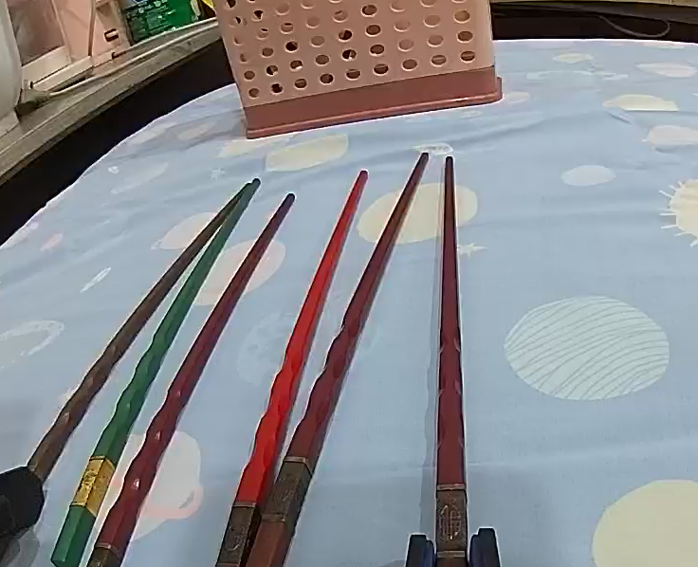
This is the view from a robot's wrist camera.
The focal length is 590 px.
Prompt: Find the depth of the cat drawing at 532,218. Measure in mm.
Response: Not found.

Prompt: Give a pixel on the basket, and its distance along the optical axis in mm.
Response: 355,10, 360 millimeters

Prompt: Find the real distance, not the image one, between the dark red chopstick at 450,343 and the spot at 583,113. Measure in mm.
Response: 221 millimeters.

Prompt: Is the camera closer to the spot at 47,510 than to the spot at 349,258? Answer yes or no.
Response: Yes.

